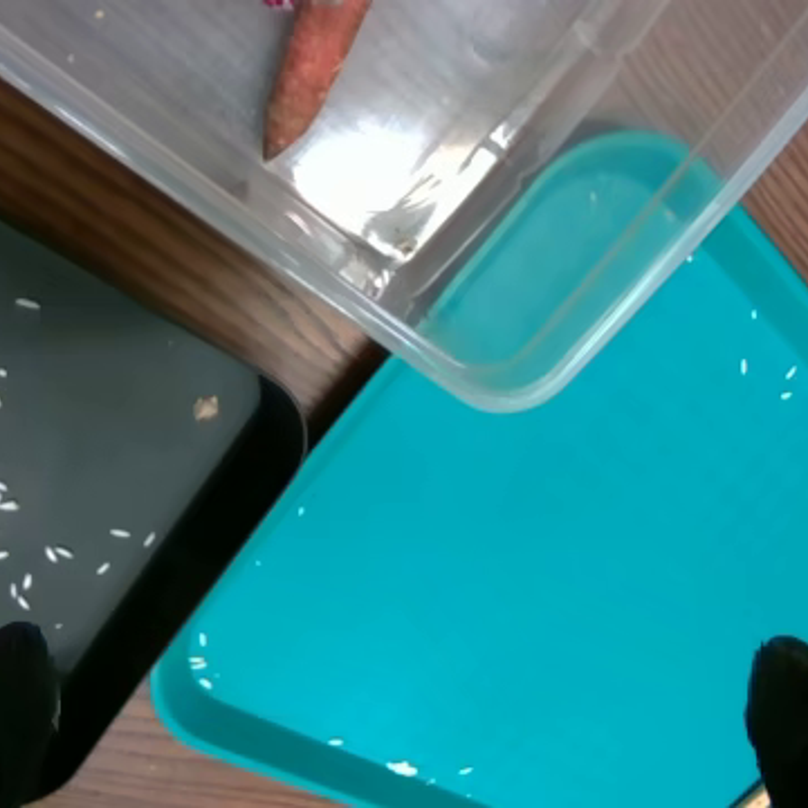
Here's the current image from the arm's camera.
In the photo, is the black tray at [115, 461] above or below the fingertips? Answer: Above
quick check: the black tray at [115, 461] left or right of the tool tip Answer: Left
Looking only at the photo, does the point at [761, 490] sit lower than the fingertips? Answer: No
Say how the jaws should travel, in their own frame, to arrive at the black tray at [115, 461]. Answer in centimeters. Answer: 10.1 cm to the left, 5.7 cm down, 14.9 cm forward
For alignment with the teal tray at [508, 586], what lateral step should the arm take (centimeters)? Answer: 4.7 cm to the right
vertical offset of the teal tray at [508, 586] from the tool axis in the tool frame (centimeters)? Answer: 14.7 cm down
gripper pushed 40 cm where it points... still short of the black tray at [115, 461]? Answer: No
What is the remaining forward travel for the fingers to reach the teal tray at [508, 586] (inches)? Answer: 7.5 in
